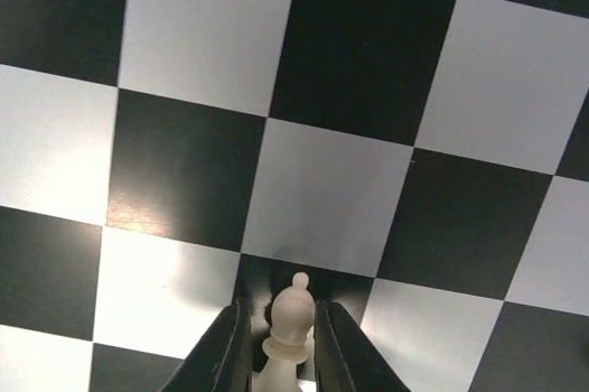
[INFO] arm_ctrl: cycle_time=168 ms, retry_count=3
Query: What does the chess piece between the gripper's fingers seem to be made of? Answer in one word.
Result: Plastic
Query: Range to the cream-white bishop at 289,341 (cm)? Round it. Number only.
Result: 10
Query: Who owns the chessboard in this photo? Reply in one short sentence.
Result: I can't tell from the photo who owns the chessboard.
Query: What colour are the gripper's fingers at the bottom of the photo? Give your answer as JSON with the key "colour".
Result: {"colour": "black"}
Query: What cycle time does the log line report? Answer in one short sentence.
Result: The log line reports a cycle time of 168 ms.
